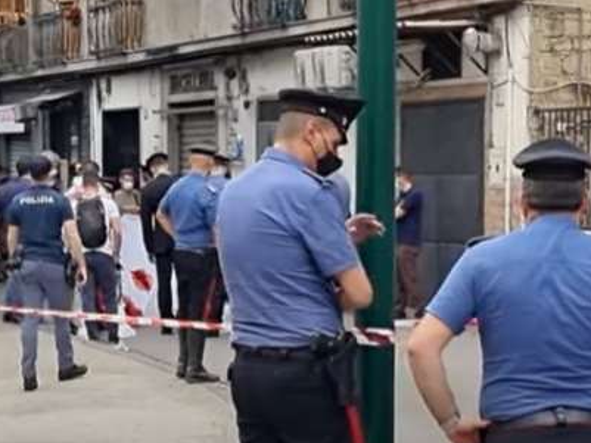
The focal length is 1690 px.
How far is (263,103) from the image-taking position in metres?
25.2

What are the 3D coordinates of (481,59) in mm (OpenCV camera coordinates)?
(2186, -1910, 19885)

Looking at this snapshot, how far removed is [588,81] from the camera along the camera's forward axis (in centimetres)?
1952

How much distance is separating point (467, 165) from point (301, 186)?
1510 centimetres

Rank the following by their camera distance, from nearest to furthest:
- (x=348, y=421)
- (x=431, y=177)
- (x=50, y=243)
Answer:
(x=348, y=421) < (x=50, y=243) < (x=431, y=177)

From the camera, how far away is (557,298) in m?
4.40

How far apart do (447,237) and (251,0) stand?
19.0ft

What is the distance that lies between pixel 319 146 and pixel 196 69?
21.9 meters

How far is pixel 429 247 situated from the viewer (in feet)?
69.4

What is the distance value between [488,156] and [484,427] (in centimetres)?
1543

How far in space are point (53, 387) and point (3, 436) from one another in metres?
2.18

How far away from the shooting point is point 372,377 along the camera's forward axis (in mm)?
5902

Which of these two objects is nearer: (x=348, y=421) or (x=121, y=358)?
(x=348, y=421)

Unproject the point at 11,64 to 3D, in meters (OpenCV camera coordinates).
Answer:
(-5.62, -3.12, 33.81)

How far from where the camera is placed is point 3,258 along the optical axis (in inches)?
827

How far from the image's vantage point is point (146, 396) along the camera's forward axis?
12.0m

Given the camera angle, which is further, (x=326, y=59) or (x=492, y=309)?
(x=326, y=59)

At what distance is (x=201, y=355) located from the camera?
12.7 meters

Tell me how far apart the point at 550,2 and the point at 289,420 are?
47.4ft

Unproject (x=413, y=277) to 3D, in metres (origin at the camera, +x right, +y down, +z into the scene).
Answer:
(1.33, 0.63, 19.09)

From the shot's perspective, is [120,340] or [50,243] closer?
[50,243]

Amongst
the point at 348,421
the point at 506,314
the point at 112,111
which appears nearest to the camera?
the point at 506,314

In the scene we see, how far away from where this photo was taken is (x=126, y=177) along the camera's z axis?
20.4 metres
